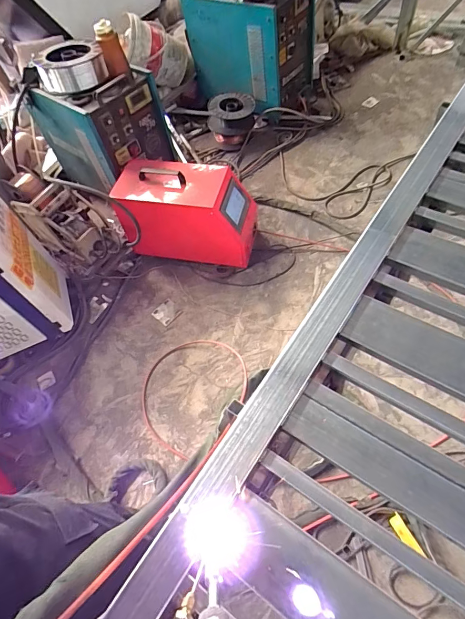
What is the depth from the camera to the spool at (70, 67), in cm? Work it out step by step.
Edges: (39, 77), (103, 56)
Real size parallel to the image plane ≈ 28.2 cm
Size in pixels = sqrt((103 - 39)^2 + (77 - 56)^2) = 67 px
Focal length ≈ 380 px
Distance = focal length * real size / size in pixels = 380 * 28.2 / 67 = 159.9 cm
